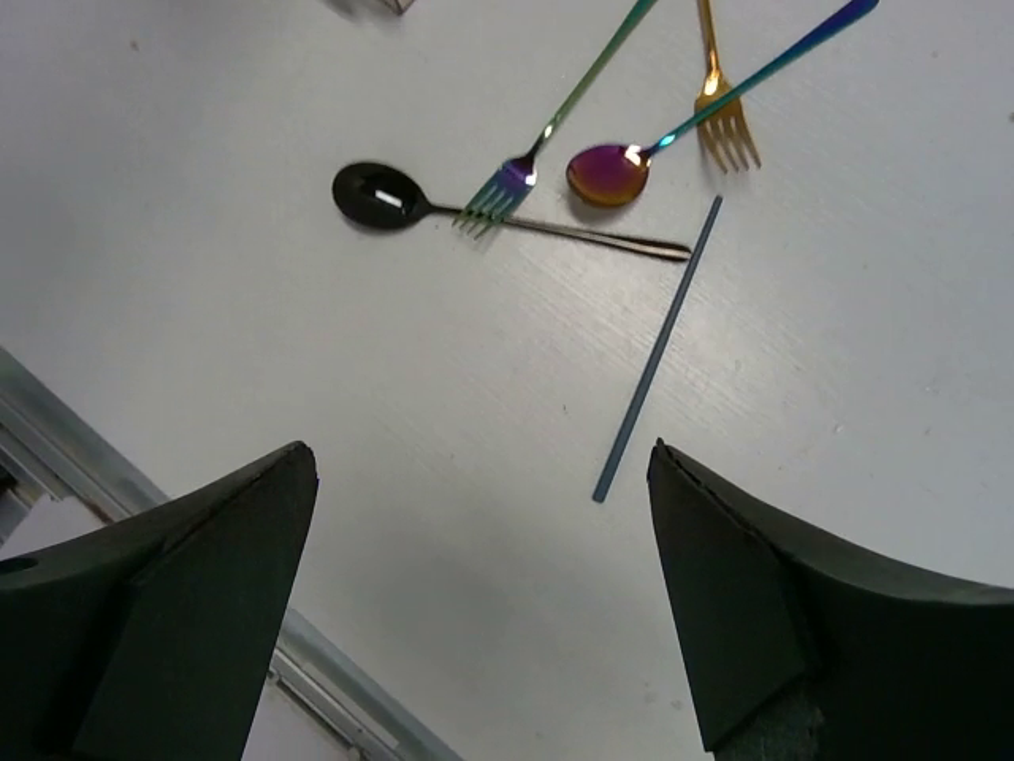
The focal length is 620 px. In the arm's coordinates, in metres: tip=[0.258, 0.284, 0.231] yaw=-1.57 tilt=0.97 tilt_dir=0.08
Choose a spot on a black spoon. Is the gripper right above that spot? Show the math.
Black spoon: pixel (381, 194)
Where the gripper would land: (537, 446)
Error right in the image ~ -0.090 m
Error up in the image ~ 0.145 m
Image right, in the arm's axes = (cos(yaw), sin(yaw)) = (cos(-1.57), sin(-1.57)) = (0.001, -1.000)
Image up, in the arm's axes = (-sin(yaw), cos(yaw)) = (1.000, 0.001)
Move = error right * image right + error up * image up = -0.090 * (0.001, -1.000) + 0.145 * (1.000, 0.001) = (0.145, 0.090) m
Goal = tip + move = (0.258, 0.284) + (0.145, 0.090) = (0.403, 0.374) m
Length of the move = sqrt(0.145**2 + 0.090**2) = 0.171 m
Lined up (within 0.02 m)? 0.171 >= 0.02, so no
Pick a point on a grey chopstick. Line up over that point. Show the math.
Grey chopstick: pixel (658, 349)
Where the gripper would land: (537, 446)
Error right in the image ~ 0.069 m
Error up in the image ~ 0.056 m
Image right, in the arm's axes = (cos(yaw), sin(yaw)) = (cos(-1.57), sin(-1.57)) = (0.001, -1.000)
Image up, in the arm's axes = (-sin(yaw), cos(yaw)) = (1.000, 0.001)
Move = error right * image right + error up * image up = 0.069 * (0.001, -1.000) + 0.056 * (1.000, 0.001) = (0.056, -0.069) m
Goal = tip + move = (0.258, 0.284) + (0.056, -0.069) = (0.314, 0.215) m
Length of the move = sqrt(0.056**2 + (-0.069)**2) = 0.089 m
Lined up before moving (within 0.02 m)? 0.089 >= 0.02, so no
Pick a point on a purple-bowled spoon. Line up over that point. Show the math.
Purple-bowled spoon: pixel (607, 175)
Where the gripper would land: (537, 446)
Error right in the image ~ 0.040 m
Error up in the image ~ 0.150 m
Image right, in the arm's axes = (cos(yaw), sin(yaw)) = (cos(-1.57), sin(-1.57)) = (0.001, -1.000)
Image up, in the arm's axes = (-sin(yaw), cos(yaw)) = (1.000, 0.001)
Move = error right * image right + error up * image up = 0.040 * (0.001, -1.000) + 0.150 * (1.000, 0.001) = (0.150, -0.040) m
Goal = tip + move = (0.258, 0.284) + (0.150, -0.040) = (0.408, 0.244) m
Length of the move = sqrt(0.150**2 + (-0.040)**2) = 0.155 m
Lined up before moving (within 0.02 m)? 0.155 >= 0.02, so no
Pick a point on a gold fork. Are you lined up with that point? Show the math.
Gold fork: pixel (721, 111)
Where the gripper would land: (537, 446)
Error right in the image ~ 0.106 m
Error up in the image ~ 0.193 m
Image right, in the arm's axes = (cos(yaw), sin(yaw)) = (cos(-1.57), sin(-1.57)) = (0.001, -1.000)
Image up, in the arm's axes = (-sin(yaw), cos(yaw)) = (1.000, 0.001)
Move = error right * image right + error up * image up = 0.106 * (0.001, -1.000) + 0.193 * (1.000, 0.001) = (0.193, -0.106) m
Goal = tip + move = (0.258, 0.284) + (0.193, -0.106) = (0.451, 0.178) m
Length of the move = sqrt(0.193**2 + (-0.106)**2) = 0.220 m
Lined up (within 0.02 m)? 0.220 >= 0.02, so no
